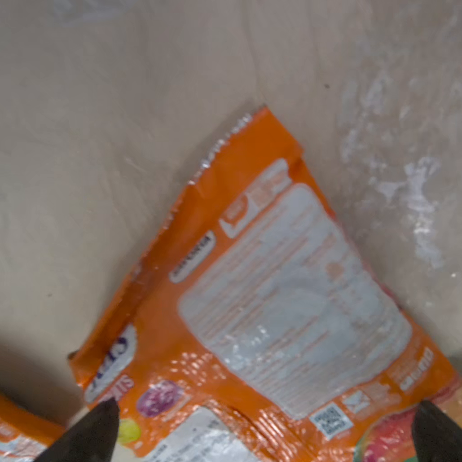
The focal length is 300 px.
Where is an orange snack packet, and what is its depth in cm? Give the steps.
Pixel: (265, 364)
Edges: (143, 458), (375, 280)
Size in the image = sqrt((375 - 143)^2 + (458 - 280)^2) = 292 px
Actual size: about 11.2 cm
Depth = focal length * actual size / size in the image = 300 * 11.2 / 292 = 11.5 cm
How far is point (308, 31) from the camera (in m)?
0.11
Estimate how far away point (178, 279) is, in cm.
10.5
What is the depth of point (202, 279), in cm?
10.4
